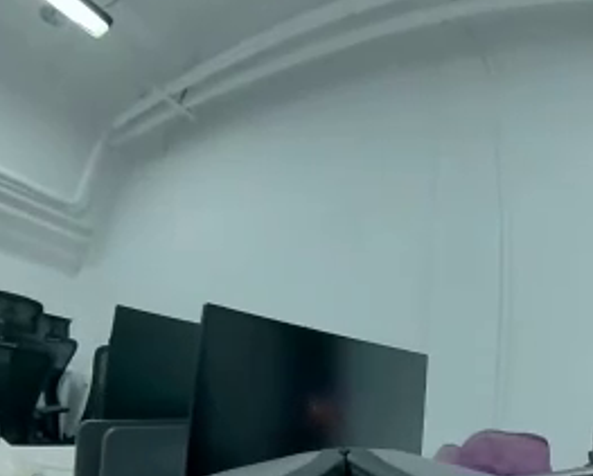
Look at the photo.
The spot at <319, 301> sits 163 cm from the camera.
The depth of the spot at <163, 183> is 297 cm.
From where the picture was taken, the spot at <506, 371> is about 103 cm away.
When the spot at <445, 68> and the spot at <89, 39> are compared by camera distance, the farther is the spot at <89, 39>.
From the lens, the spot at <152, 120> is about 285 cm away.
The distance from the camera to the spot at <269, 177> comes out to 218 cm.
